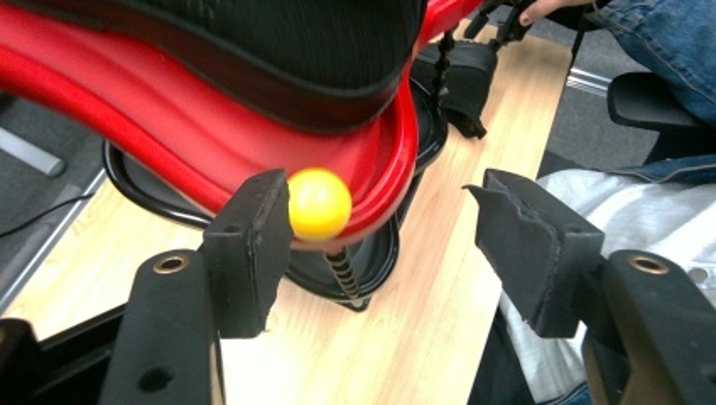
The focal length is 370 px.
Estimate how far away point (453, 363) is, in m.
0.442
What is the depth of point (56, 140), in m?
1.443
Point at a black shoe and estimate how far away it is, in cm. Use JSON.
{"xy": [304, 58], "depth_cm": 14.0}
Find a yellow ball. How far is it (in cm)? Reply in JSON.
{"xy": [321, 201], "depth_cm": 14.7}
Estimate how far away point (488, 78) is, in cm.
51.9
